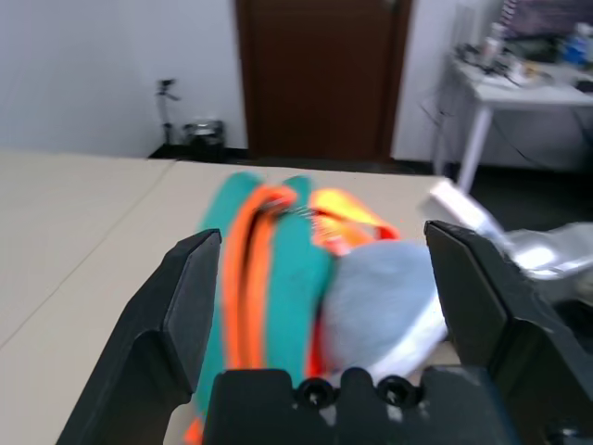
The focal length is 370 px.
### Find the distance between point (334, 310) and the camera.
0.194 m

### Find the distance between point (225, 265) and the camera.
0.203 m

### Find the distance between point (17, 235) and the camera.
0.580 m

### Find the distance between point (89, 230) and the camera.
0.601 m

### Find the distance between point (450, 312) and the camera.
0.104 m

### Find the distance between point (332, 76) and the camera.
2.208 m

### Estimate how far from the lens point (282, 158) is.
2.552 m

